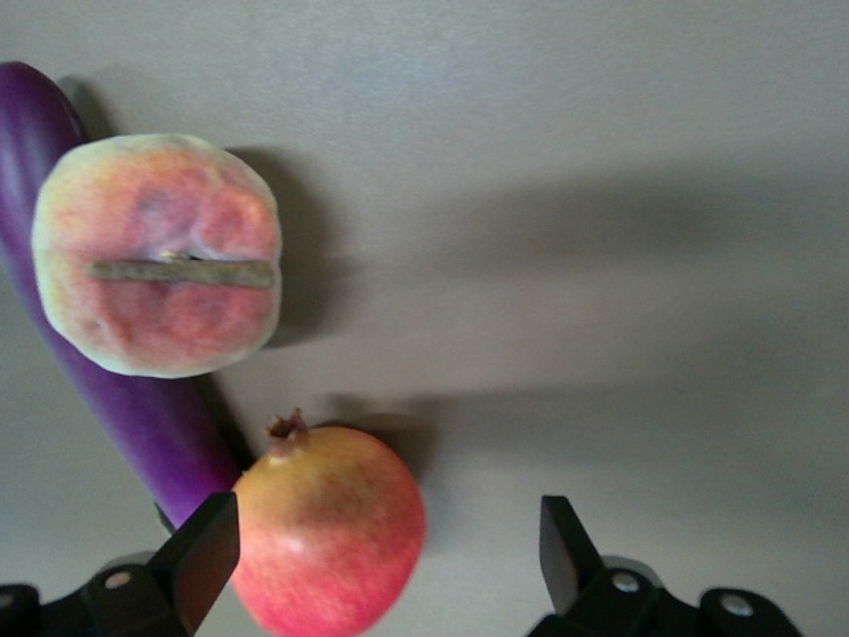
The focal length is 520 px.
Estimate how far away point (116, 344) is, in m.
0.144
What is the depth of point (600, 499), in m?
0.217
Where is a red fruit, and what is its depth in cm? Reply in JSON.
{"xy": [332, 510], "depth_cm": 17.1}
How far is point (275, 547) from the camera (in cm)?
16.8
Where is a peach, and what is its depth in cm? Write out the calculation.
Pixel: (157, 242)
Opposite edges: (156, 134), (156, 376)
Size in pixels = 376 - 134 = 242 px
Actual size ≈ 7.0 cm
Depth = focal length × actual size / size in pixels = 520 × 7.0 / 242 = 15.0 cm
